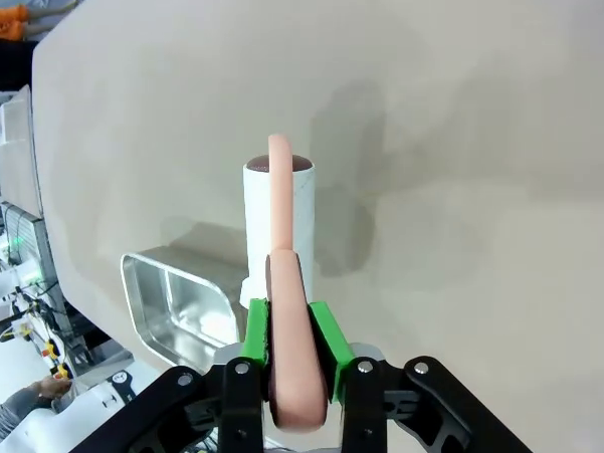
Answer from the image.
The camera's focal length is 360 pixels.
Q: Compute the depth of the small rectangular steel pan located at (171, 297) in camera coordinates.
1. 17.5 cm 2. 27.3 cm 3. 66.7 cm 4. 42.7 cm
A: 4
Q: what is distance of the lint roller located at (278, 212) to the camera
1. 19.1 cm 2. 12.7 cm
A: 1
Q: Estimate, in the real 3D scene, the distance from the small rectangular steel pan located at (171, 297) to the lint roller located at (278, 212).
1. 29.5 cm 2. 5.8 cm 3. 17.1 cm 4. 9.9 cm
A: 1
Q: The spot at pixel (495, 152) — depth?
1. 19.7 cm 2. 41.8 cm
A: 1
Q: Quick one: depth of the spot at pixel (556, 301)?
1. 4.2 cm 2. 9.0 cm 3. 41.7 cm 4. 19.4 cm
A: 4
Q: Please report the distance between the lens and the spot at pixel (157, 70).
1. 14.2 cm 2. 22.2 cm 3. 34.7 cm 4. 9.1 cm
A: 3
